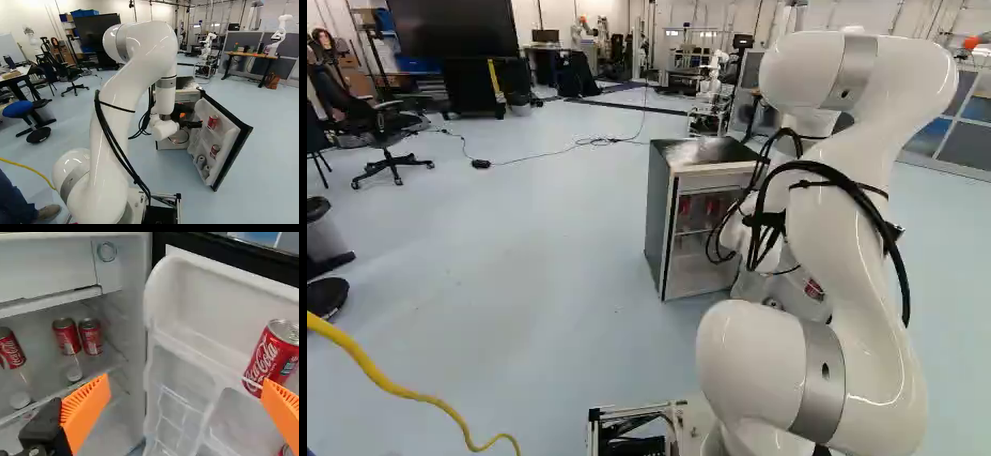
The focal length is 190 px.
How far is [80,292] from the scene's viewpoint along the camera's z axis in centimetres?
42.4

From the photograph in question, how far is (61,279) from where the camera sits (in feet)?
1.26

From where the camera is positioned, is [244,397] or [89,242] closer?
[244,397]

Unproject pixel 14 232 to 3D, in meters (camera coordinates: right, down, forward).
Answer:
(-0.148, -0.125, 0.242)

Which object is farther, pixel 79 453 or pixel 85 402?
pixel 79 453

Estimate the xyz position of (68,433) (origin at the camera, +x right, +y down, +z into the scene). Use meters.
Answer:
(-0.048, 0.054, 0.130)

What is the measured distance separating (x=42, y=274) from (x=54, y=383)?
367 millimetres

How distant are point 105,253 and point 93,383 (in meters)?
0.31

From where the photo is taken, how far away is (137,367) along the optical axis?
583 millimetres

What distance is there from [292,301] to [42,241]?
378 mm

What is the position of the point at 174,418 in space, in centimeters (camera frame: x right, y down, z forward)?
(5.9, 16.6, 43.1)

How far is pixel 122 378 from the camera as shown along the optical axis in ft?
2.34

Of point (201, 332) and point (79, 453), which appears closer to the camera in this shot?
point (201, 332)

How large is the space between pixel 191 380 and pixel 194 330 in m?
0.09

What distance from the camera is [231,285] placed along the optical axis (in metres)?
0.26

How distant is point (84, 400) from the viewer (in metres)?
0.15

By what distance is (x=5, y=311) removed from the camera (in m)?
0.37

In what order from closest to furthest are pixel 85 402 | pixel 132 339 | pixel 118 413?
pixel 85 402 < pixel 132 339 < pixel 118 413

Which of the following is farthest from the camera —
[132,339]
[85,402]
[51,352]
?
[51,352]

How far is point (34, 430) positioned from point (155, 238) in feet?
1.01

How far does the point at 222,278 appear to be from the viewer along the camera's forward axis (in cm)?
26.2

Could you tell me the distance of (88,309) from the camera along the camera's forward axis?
0.68 m

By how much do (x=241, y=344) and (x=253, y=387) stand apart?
0.246ft
